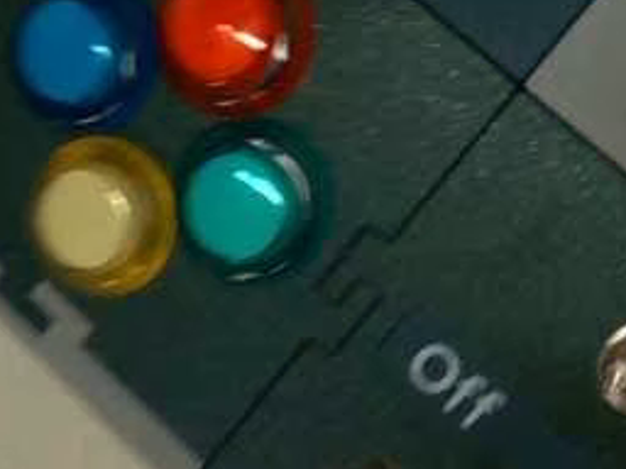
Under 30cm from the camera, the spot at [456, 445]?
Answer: Yes.
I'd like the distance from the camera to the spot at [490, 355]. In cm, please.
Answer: 19.6cm.
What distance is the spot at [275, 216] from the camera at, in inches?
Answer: Looks like 7.8in.
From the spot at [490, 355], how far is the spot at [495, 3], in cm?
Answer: Roughly 6.5cm in a straight line.
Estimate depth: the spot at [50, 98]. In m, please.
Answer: That's 0.213m.
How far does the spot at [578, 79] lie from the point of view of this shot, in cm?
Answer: Estimated at 18.7cm.
